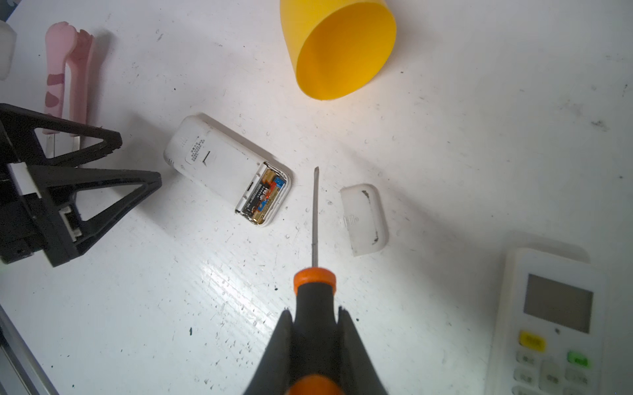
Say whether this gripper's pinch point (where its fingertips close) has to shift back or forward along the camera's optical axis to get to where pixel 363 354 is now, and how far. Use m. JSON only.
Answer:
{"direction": "back", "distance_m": 0.026}

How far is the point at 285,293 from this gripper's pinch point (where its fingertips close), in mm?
109

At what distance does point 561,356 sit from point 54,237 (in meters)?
0.343

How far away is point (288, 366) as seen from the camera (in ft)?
0.224

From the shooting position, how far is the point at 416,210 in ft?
0.613

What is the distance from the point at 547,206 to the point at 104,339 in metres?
0.410

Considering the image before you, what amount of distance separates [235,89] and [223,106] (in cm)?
2.1

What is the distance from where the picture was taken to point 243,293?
0.661ft

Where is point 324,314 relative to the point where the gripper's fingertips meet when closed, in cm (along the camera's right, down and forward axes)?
(0.4, -1.0, -1.5)

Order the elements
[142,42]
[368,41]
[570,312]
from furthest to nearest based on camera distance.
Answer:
[142,42] → [368,41] → [570,312]

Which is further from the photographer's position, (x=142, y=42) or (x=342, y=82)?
(x=142, y=42)

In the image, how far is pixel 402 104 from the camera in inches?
8.04

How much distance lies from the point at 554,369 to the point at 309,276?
177 millimetres

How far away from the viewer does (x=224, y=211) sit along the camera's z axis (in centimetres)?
21.9

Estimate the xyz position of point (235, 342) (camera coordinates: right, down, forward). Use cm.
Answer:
(-7.0, 12.2, 19.5)

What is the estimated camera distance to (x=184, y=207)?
22.8 centimetres

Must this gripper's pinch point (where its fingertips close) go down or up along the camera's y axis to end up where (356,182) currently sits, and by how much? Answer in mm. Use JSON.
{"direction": "up", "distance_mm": 60}

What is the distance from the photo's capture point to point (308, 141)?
215 millimetres

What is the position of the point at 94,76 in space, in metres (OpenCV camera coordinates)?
(-0.283, -0.141, 0.284)

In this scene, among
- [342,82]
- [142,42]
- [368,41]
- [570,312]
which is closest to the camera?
[570,312]

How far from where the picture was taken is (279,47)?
24.0 centimetres

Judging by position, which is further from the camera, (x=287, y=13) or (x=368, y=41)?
(x=368, y=41)

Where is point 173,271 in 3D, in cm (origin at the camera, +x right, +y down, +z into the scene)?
(-13.9, 7.1, 21.8)

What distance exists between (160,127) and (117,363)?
8.90 inches

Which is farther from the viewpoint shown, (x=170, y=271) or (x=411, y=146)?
(x=170, y=271)

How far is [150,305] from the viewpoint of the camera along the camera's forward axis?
0.709 feet

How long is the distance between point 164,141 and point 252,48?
13.8 centimetres
